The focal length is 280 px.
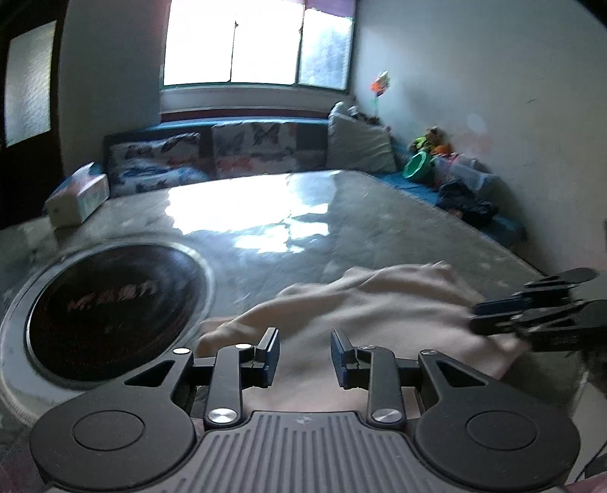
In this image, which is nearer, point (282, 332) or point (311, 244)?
point (282, 332)

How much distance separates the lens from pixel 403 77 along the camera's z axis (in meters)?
2.087

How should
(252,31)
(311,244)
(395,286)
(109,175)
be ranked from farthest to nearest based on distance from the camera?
(252,31)
(109,175)
(311,244)
(395,286)

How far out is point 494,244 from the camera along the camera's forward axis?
1.454ft

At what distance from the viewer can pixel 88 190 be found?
1.263ft

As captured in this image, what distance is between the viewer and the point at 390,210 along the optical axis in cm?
51.2

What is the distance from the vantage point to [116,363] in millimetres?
187

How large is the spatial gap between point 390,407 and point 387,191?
621mm

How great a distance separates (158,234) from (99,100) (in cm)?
180.6

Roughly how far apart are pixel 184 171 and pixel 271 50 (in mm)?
1790

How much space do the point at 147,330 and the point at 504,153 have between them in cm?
221.9

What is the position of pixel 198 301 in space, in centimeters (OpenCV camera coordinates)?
(-10.5, 3.2, 26.5)

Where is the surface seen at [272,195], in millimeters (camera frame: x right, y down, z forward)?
(-62, -142, 527)

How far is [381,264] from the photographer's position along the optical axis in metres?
0.346

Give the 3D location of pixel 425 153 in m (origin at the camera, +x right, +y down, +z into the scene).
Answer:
(0.894, -0.851, 1.822)

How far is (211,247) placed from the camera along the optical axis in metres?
0.349

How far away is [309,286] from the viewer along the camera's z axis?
274 millimetres

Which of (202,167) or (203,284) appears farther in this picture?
(202,167)

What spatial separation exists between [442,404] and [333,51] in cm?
343.7

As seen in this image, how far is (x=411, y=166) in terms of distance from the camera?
1.995 meters

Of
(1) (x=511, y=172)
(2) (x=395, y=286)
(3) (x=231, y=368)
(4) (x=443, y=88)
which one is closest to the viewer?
(3) (x=231, y=368)

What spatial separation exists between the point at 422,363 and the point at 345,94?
331.2 cm

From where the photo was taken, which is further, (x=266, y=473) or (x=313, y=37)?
(x=313, y=37)
